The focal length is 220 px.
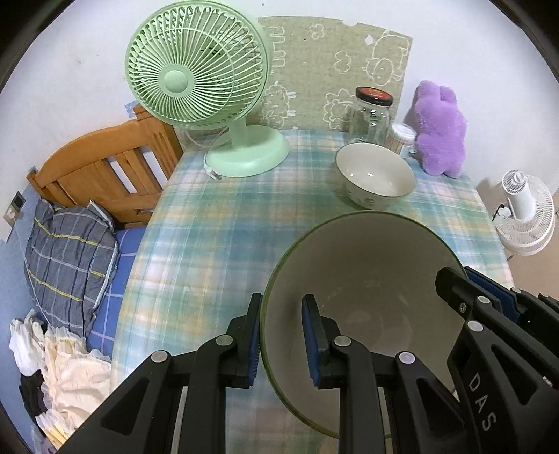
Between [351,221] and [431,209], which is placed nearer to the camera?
[351,221]

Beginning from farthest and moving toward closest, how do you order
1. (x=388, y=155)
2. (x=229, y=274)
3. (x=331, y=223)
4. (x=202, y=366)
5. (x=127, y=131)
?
(x=127, y=131), (x=388, y=155), (x=229, y=274), (x=331, y=223), (x=202, y=366)

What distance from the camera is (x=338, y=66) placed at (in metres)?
0.319

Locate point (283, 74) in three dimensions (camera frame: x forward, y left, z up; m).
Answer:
(0.349, -0.002, 0.356)

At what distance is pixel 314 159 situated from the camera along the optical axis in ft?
1.294

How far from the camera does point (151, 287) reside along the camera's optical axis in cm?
27.0

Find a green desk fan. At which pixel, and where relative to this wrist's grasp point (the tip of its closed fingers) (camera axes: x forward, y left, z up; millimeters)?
[199,80], offset (54, 96, 226)

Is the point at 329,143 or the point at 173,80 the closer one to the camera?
the point at 173,80

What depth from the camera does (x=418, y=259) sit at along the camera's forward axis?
0.395 ft

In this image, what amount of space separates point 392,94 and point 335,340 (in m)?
0.521

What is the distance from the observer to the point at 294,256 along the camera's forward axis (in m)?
0.112

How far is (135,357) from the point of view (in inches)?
8.50

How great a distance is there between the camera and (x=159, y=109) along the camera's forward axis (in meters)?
0.222

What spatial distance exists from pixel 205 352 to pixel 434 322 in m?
0.138

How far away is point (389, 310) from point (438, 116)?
0.427 m

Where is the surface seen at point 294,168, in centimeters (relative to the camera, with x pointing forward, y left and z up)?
(38.3, -2.4, 14.0)

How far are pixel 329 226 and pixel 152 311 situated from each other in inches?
10.55

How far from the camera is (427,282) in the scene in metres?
0.118
